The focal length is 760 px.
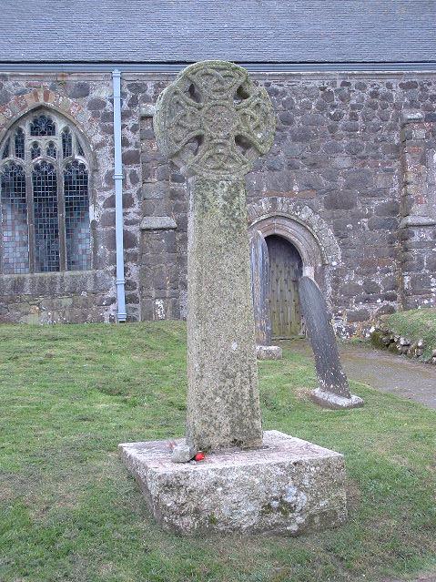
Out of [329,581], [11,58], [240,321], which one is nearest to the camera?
[329,581]

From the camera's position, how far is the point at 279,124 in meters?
16.0

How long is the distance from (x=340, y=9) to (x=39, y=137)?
8.87 meters

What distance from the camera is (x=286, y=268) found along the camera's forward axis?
657 inches

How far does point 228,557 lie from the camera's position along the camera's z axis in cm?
416

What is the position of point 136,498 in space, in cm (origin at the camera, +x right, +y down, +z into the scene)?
(-51, 128, 471)

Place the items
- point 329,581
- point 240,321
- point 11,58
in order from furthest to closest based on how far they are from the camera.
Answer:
point 11,58 → point 240,321 → point 329,581

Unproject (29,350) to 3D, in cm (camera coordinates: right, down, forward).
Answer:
(-259, 81, 1050)

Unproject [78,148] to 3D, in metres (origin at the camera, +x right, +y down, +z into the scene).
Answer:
(-2.82, -2.89, 15.45)

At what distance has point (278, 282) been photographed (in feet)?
55.0

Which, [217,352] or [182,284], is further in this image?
[182,284]

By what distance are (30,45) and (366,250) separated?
826 centimetres

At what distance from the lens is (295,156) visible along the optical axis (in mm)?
16016

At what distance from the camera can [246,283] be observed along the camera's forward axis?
16.3 feet

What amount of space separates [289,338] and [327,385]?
8.06m

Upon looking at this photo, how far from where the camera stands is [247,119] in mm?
5055

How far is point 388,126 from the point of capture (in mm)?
16297

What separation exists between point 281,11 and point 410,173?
20.0ft

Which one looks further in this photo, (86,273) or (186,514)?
(86,273)

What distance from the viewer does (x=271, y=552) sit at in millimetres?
4249

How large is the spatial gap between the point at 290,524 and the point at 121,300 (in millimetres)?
10910

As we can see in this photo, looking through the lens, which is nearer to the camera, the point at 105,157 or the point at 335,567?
the point at 335,567

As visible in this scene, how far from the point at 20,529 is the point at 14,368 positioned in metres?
5.05
